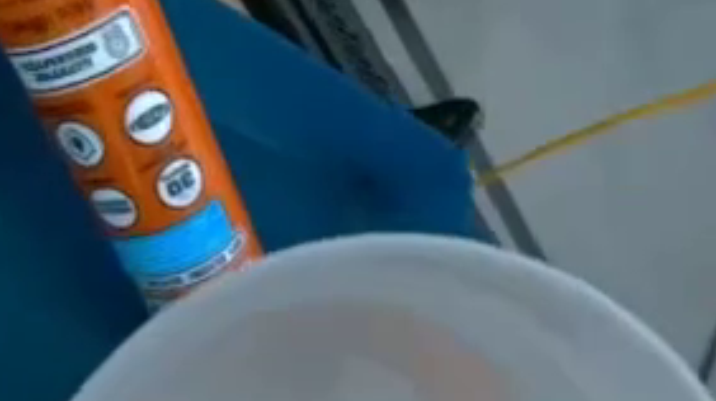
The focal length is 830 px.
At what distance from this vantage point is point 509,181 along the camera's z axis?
2.06 metres

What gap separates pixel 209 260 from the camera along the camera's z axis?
0.28 m

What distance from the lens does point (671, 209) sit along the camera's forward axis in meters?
2.65

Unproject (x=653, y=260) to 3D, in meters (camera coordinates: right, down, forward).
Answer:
(0.831, 0.181, 2.542)

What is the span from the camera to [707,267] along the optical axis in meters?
2.80

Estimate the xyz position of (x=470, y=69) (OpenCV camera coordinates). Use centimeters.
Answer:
(24.4, -29.2, 199.9)

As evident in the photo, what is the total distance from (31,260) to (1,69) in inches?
2.87

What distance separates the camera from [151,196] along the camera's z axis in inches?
10.16

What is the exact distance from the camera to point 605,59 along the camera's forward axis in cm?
246.4

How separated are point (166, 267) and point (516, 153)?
188.1 cm

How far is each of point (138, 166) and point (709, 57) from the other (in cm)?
299.2

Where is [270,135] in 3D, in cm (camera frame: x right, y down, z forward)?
(-4.1, -2.9, 37.8)

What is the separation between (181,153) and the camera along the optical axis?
26.1 cm

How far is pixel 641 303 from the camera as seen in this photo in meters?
2.47

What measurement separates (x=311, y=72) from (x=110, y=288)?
0.12 m

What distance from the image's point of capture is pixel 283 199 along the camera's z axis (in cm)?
39.1
